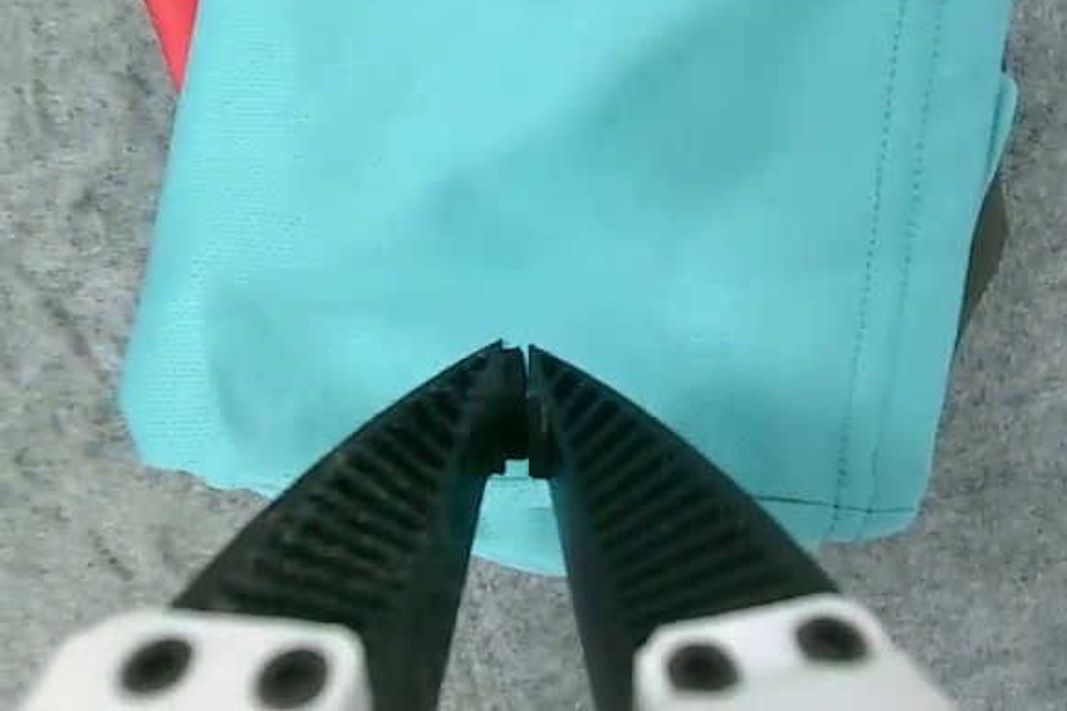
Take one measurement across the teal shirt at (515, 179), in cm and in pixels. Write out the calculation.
Actual size ~ 16.1 cm
Endpoints: (172, 144), (974, 227)
Size in pixels = sqrt((974 - 172)**2 + (227 - 144)**2) = 806 px
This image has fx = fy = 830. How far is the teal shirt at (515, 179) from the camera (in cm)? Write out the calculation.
Depth = focal length * actual size / size in pixels = 830 * 16.1 / 806 = 16.6 cm
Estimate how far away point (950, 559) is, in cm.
27.0
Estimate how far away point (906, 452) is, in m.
0.161
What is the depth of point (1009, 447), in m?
0.265
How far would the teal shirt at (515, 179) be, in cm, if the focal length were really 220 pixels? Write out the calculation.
Depth = focal length * actual size / size in pixels = 220 * 16.1 / 806 = 4.4 cm
